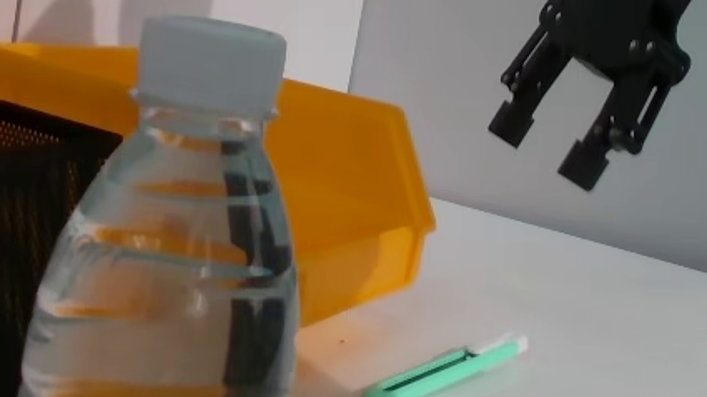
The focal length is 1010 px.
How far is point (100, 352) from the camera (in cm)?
21.2
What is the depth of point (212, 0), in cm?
72.7
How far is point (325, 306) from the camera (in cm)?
48.0
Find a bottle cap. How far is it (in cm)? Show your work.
Location: (202, 63)
Endpoints: (140, 56), (282, 76)
Span in pixels = sqrt((282 - 140)**2 + (76 - 56)**2) = 143 px
Actual span ~ 3.0 cm
Distance = focal length * actual span / span in pixels = 1010 * 3.0 / 143 = 21.2 cm
